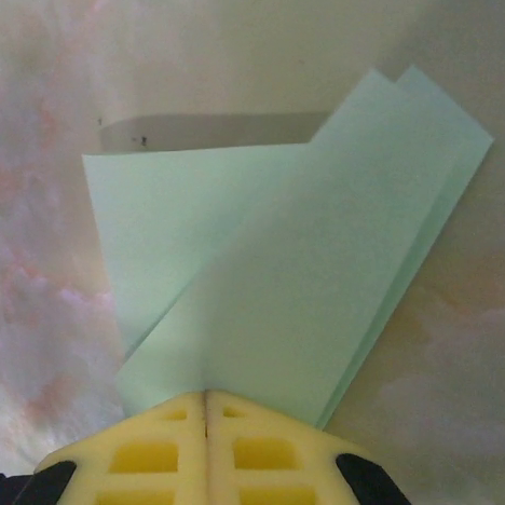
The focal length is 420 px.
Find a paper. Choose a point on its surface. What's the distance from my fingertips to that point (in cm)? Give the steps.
Where the fingertips would meet: at (205, 411), depth ≈ 9.3 cm
Paper: at (276, 326), depth ≈ 8.2 cm
Ahead = object depth − fingertip depth = 8.2 − 9.3 = -1.1 cm
Right of the fingertips ≈ 1.4 cm
Down from the fingertips ≈ -2.1 cm
Total distance = √(ahead² + right² + down²) = √((-1.1)² + 1.4² + (-2.1)²) = 2.8 cm
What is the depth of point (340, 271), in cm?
7.1
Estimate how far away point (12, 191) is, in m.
0.153
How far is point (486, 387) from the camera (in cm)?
6.2
